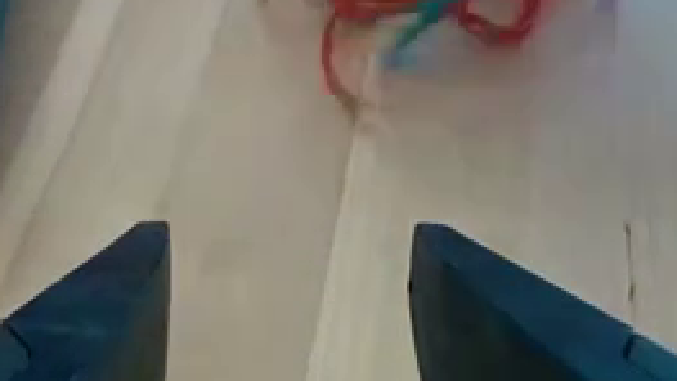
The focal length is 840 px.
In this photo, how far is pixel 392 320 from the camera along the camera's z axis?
0.215m

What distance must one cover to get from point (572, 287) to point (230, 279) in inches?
3.39

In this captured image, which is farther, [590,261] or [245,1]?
[245,1]

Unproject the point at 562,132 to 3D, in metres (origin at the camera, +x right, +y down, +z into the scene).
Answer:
(0.061, -0.017, 0.243)

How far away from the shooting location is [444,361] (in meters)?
0.095

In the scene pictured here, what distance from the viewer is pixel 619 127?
0.245m

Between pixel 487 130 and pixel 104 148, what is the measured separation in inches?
4.30

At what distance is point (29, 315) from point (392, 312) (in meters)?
0.149

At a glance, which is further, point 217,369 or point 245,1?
point 245,1

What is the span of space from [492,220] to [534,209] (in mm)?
12

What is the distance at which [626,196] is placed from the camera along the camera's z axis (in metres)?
0.235

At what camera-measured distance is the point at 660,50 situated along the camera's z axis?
25.8 cm

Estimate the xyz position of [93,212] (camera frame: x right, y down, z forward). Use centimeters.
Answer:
(-6.8, 0.6, 22.5)

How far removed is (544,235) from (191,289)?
0.093 m

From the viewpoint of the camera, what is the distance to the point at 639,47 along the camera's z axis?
258 millimetres

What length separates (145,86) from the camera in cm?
24.5

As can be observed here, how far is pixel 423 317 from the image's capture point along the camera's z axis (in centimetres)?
10.1

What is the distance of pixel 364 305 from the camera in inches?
8.52

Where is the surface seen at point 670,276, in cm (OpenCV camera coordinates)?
(8.2, 2.1, 22.4)

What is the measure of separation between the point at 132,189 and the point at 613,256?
0.128 metres
